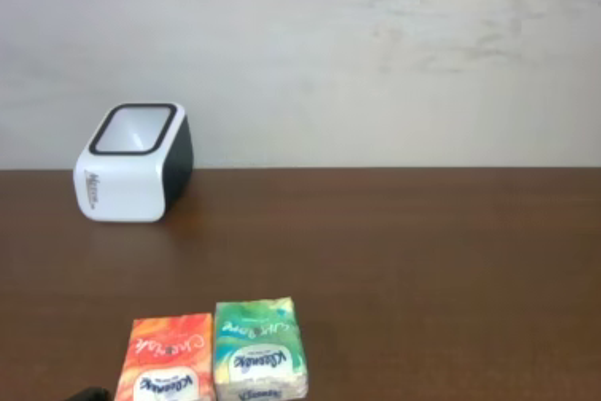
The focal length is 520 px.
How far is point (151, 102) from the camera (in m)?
0.604
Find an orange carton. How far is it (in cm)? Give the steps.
Location: (166, 398)
Opposite edges: (121, 376), (211, 369)
Size in the image = √((211 − 121)² + (376 − 369)²) = 90 px
Actual size ≈ 5.1 cm
Depth = focal length × actual size ÷ size in the image = 520 × 5.1 ÷ 90 = 29.5 cm
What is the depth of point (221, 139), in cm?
62.5
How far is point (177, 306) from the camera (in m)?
0.401
